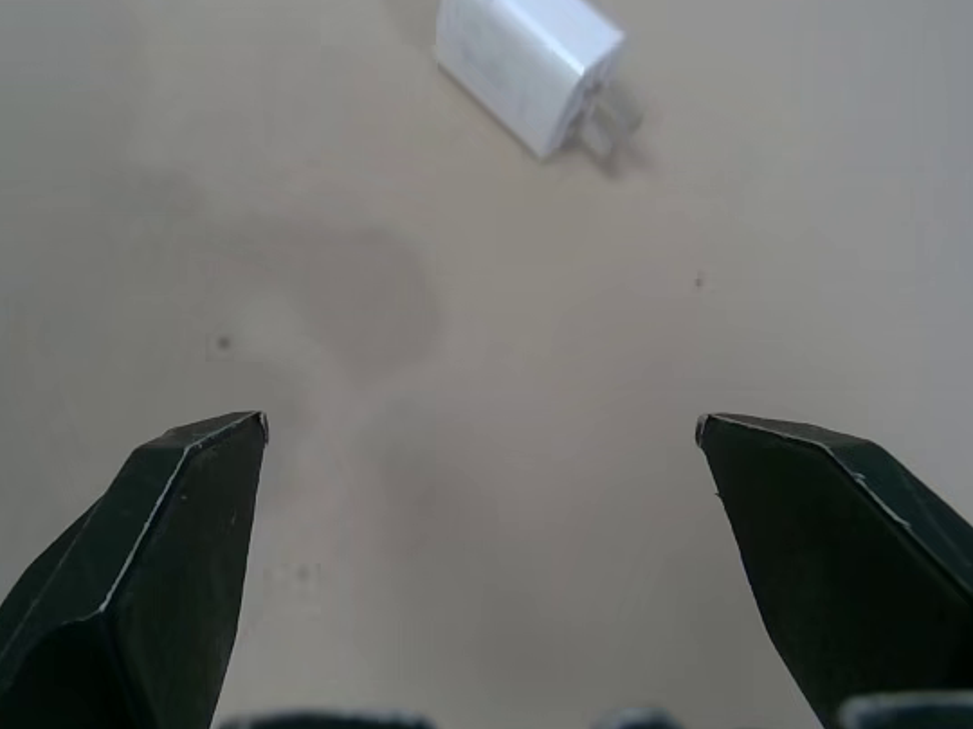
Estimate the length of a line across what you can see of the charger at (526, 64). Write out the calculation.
True span ≈ 3.8 cm
Edge pixels: (486, 109), (586, 0)
Span in pixels = √((586 - 486)² + (109 - 0)²) = 148 px
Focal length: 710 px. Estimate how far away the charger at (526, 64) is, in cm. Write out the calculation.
Distance = focal length · true span / span in pixels = 710 · 3.8 / 148 = 18.2 cm
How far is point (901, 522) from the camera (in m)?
0.065
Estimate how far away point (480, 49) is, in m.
0.195
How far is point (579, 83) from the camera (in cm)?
18.6
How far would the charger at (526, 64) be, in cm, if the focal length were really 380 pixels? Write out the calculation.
Distance = focal length · true span / span in pixels = 380 · 3.8 / 148 = 9.8 cm
